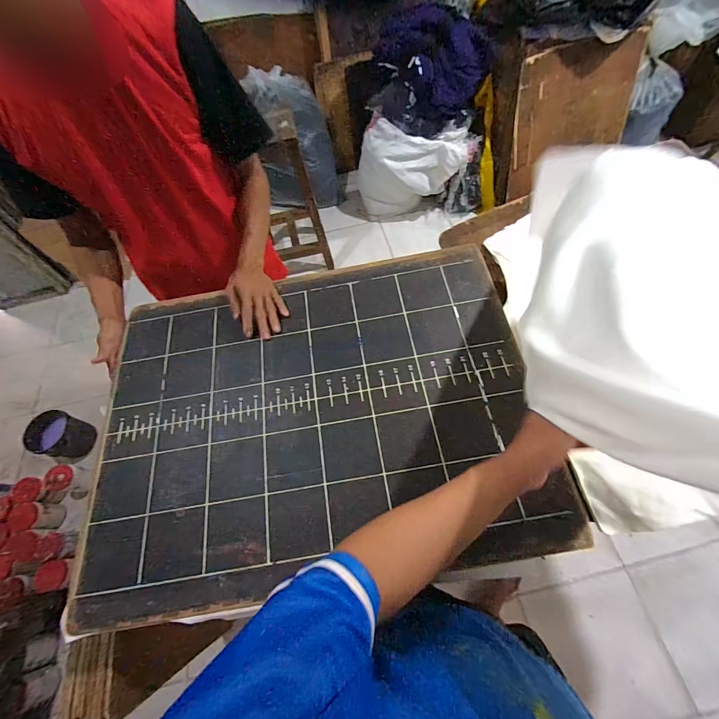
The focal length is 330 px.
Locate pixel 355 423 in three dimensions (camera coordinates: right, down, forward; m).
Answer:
(-0.007, 0.115, 0.598)

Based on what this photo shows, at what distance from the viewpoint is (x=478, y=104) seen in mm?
1779

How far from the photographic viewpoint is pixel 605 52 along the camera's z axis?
148.7 centimetres

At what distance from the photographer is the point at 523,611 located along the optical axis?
1195mm

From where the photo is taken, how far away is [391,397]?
2.011 feet

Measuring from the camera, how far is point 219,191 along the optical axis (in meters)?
0.74

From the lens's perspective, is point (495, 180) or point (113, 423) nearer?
point (113, 423)

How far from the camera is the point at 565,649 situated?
1143 millimetres

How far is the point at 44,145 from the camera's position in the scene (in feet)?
2.05

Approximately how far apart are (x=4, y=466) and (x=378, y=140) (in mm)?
2400

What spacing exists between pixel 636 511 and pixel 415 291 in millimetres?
564

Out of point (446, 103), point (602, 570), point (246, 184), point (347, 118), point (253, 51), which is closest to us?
point (246, 184)

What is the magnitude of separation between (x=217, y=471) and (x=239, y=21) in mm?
2412

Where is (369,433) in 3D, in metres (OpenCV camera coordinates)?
(0.018, 0.130, 0.588)

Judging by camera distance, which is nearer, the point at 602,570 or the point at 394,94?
the point at 602,570

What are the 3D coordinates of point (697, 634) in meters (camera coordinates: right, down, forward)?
(1.164, 0.945, 1.149)

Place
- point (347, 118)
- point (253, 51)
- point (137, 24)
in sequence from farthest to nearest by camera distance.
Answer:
point (347, 118) > point (253, 51) > point (137, 24)

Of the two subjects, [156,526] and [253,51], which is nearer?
[156,526]

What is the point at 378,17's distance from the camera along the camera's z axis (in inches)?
66.88

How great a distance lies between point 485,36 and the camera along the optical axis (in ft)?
5.18

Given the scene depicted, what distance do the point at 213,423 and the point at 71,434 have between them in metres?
1.30

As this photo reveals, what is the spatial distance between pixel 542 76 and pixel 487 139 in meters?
0.34

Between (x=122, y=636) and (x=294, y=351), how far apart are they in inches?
22.81
